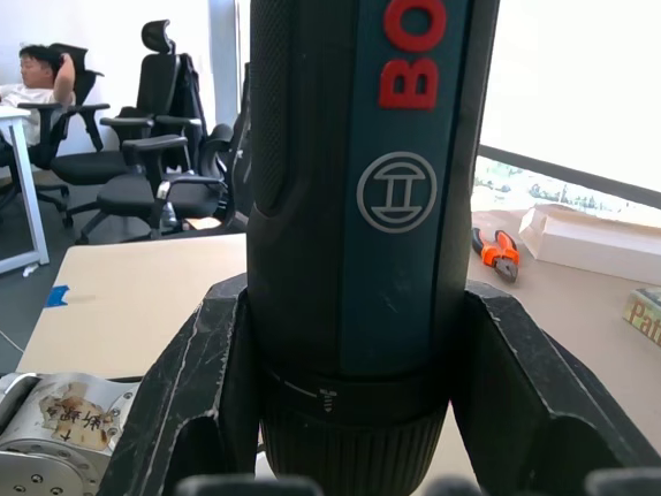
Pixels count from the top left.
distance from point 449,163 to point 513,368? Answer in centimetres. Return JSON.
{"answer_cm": 3.0}
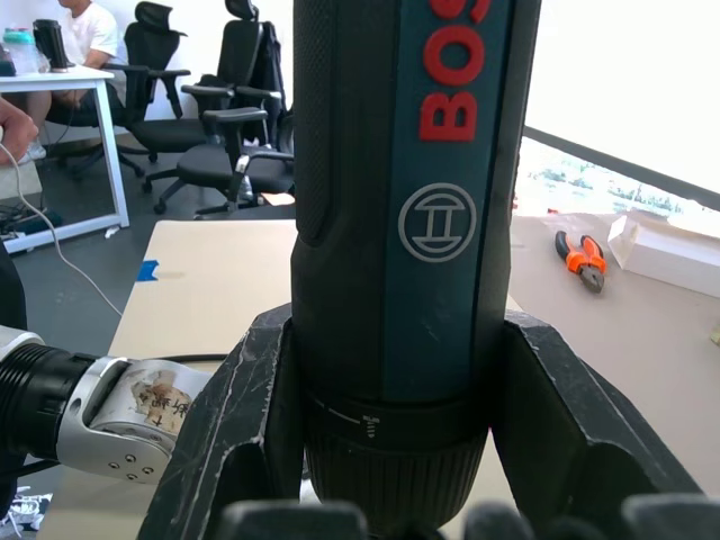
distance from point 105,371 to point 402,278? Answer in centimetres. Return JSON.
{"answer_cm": 23.9}
